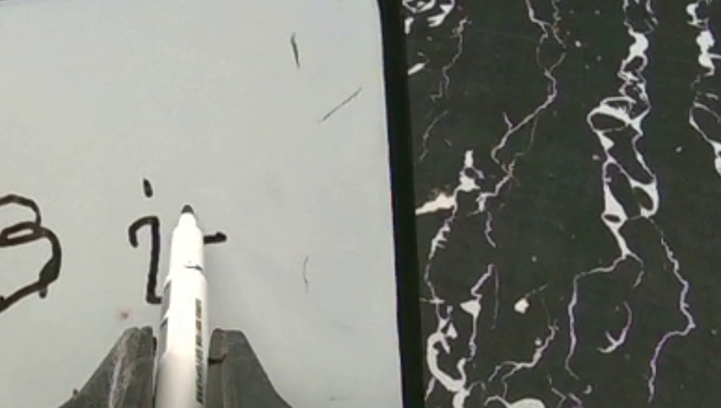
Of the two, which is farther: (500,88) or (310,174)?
(500,88)

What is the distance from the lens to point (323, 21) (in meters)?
0.199

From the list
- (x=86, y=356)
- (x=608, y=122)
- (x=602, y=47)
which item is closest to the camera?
(x=86, y=356)

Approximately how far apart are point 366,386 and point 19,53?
128 mm

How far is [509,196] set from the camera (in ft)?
1.303

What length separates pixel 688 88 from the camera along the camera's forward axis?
0.444 metres

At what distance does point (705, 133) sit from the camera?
0.424 m

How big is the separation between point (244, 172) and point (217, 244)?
2.1cm

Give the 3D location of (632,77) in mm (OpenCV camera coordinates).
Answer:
(137, -64, 450)

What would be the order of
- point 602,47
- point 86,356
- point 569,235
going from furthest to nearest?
point 602,47 → point 569,235 → point 86,356

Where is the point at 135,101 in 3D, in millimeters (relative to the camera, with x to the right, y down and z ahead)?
(-57, -26, 199)

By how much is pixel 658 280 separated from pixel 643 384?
0.052 metres

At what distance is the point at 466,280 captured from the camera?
0.366 m

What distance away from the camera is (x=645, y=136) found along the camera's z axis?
0.422 m

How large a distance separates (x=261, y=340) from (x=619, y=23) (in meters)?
0.337

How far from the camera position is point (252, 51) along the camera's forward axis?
0.199 meters

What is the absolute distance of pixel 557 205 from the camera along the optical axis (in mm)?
394

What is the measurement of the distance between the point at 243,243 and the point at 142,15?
0.206 feet

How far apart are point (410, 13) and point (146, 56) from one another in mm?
308

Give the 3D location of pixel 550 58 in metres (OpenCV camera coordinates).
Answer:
(0.098, -0.077, 0.459)

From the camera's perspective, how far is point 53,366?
0.214m

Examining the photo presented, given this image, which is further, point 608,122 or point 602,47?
point 602,47

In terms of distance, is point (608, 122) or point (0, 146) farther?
point (608, 122)
